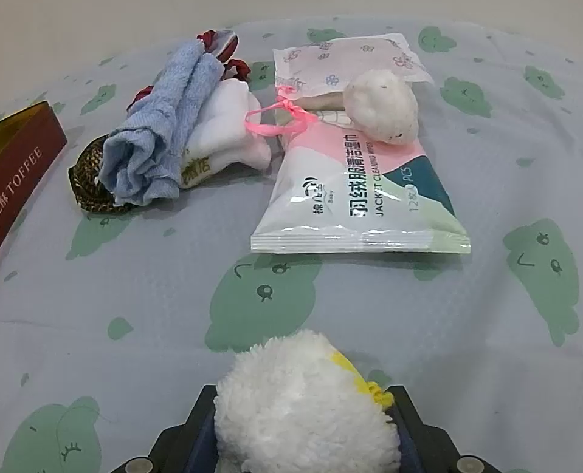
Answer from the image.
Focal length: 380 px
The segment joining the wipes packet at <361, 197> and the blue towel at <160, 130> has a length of 10.6 cm.
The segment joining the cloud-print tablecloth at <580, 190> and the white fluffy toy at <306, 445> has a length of 22.5 cm.
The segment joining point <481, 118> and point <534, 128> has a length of 4.4 cm.
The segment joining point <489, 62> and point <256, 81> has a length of 24.2 cm.
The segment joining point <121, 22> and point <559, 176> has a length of 59.9 cm.
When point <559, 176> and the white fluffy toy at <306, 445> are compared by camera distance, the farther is point <559, 176>.
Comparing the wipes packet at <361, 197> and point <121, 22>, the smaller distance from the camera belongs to the wipes packet at <361, 197>.
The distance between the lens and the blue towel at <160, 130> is 18.0 cm.
